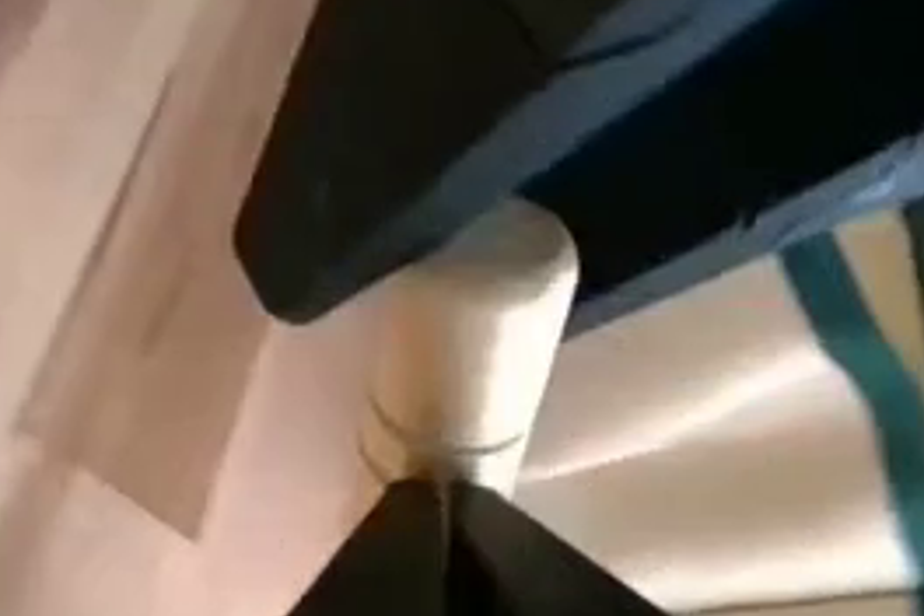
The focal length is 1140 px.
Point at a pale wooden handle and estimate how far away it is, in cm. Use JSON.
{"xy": [474, 299], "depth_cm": 9.9}
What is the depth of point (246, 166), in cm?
23.5
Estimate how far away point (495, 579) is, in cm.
8.2
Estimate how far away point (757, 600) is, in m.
0.228
